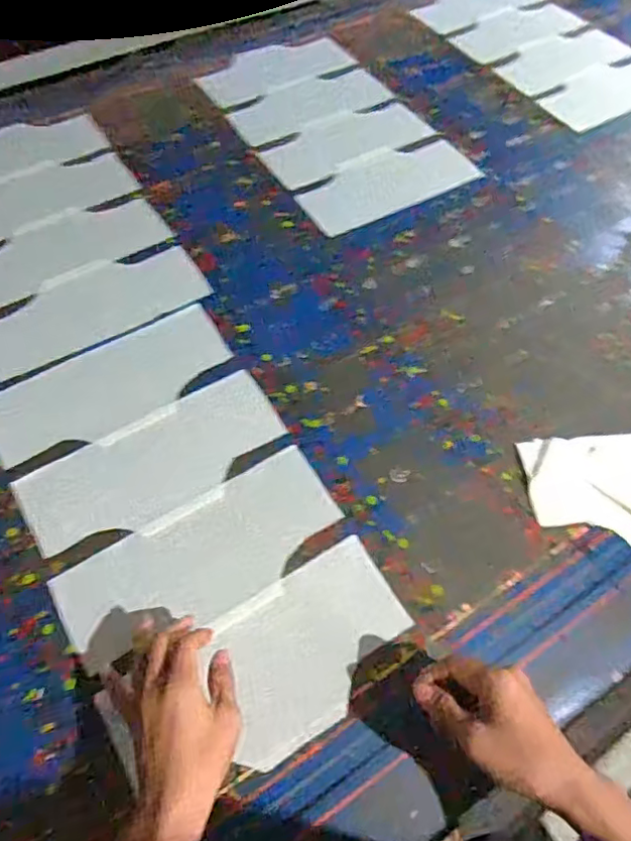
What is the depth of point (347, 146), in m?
0.946
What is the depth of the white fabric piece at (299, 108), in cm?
99.8
